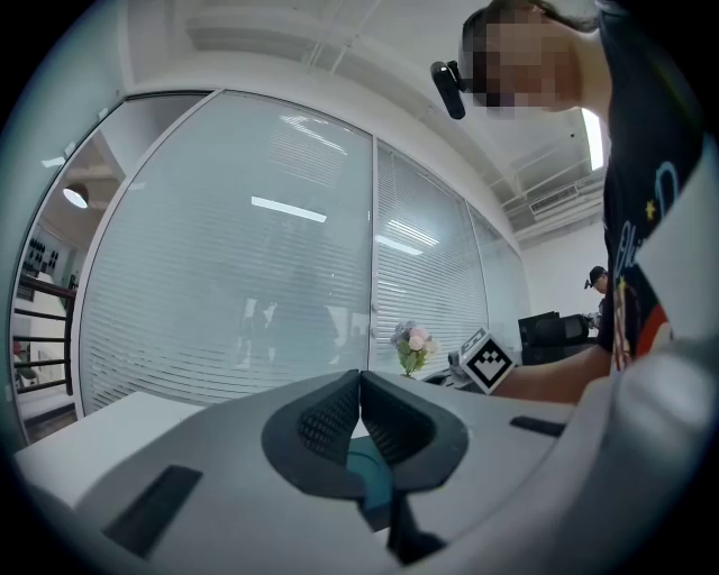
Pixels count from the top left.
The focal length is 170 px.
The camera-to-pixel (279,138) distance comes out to 62.8 cm.
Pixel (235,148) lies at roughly 51.8 cm from the camera.
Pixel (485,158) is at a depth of 187.2 cm.
